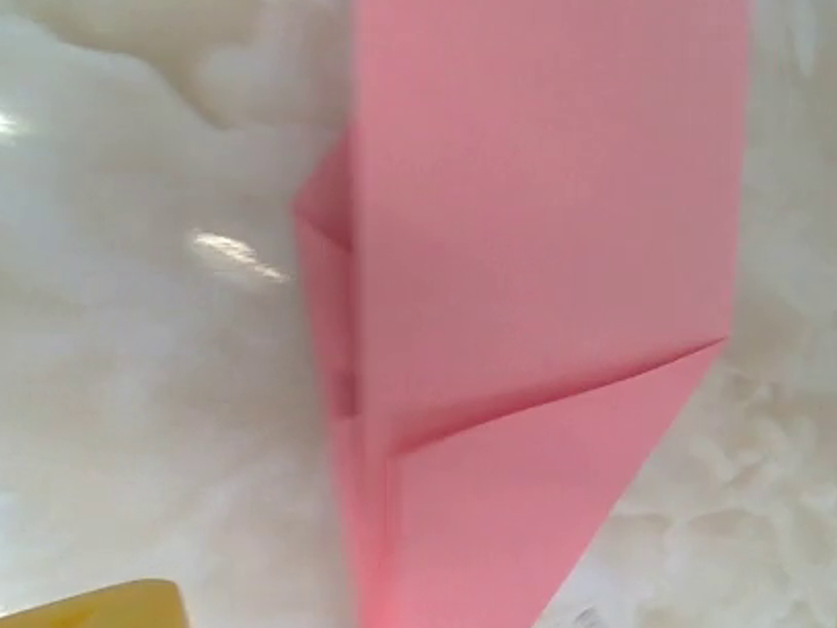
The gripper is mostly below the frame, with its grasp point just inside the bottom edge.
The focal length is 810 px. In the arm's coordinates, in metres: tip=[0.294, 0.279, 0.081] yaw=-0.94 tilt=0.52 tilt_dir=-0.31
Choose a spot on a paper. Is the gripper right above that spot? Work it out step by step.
Paper: at (517, 227)
Spot straight below the gripper: (355, 440)
Error right in the image ≈ 0.035 m
Error up in the image ≈ 0.041 m
Image right, in the arm's axes = (cos(yaw), sin(yaw)) = (cos(-0.94), sin(-0.94)) = (0.590, -0.808)
Image up, in the arm's axes = (-sin(yaw), cos(yaw)) = (0.808, 0.590)
Move = error right × image right + error up × image up = 0.035 × (0.590, -0.808) + 0.041 × (0.808, 0.590) = (0.054, -0.004) m
Target = tip + move = (0.294, 0.279) + (0.054, -0.004) = (0.348, 0.275) m
Distance to move = √(0.054² + (-0.004)²) = 0.054 m
Lined up (within 0.02 m)? 0.054 ≥ 0.02, so no
